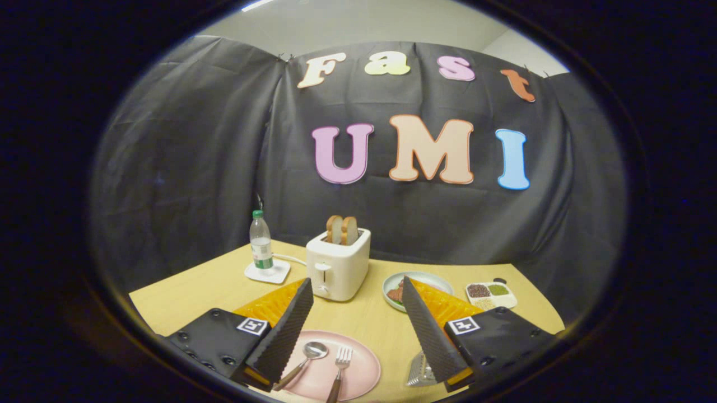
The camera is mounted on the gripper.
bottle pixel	(261, 243)
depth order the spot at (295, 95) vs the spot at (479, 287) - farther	spot at (295, 95)
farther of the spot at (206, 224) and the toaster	spot at (206, 224)
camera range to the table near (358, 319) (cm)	34.4
